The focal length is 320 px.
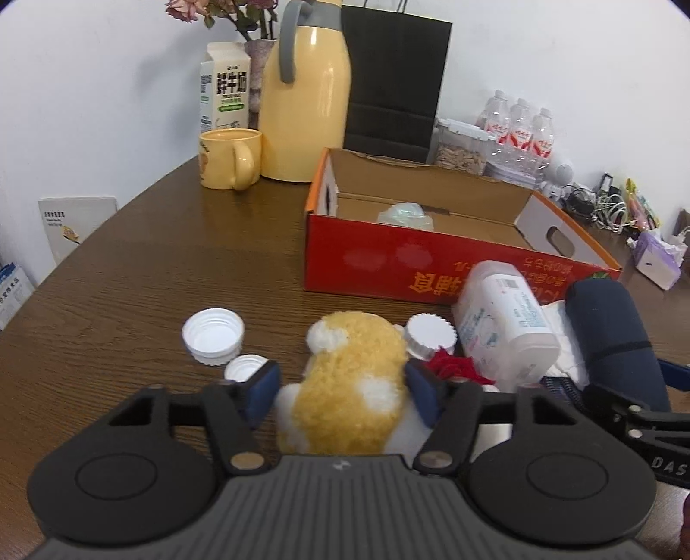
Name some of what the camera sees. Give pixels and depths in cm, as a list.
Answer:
- brown table [130,280]: 25.3 cm
- open red cardboard box [388,263]: 24.9 cm
- yellow-and-white plush sheep [354,366]: 14.1 cm

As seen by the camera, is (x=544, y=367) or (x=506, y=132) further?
(x=506, y=132)

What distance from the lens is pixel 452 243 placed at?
9.22 inches

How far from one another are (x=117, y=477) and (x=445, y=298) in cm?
26.6

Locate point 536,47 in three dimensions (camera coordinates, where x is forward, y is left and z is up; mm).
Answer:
(492, -455, 567)

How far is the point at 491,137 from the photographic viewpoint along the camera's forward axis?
51.8 cm

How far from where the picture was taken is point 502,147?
611mm

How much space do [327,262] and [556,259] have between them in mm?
203

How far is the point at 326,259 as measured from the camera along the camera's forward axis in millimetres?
248

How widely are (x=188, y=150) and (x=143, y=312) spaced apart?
24.99 inches

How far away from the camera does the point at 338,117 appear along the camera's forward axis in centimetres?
45.1

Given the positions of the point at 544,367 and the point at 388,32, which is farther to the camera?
the point at 388,32

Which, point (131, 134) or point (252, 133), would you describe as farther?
point (131, 134)

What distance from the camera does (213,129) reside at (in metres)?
0.489

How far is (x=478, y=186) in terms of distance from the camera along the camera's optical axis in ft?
1.424

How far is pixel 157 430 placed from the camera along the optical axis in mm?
66

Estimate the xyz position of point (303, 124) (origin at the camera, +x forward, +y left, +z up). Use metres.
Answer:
(0.427, 0.057, 0.240)

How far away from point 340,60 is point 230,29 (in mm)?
366
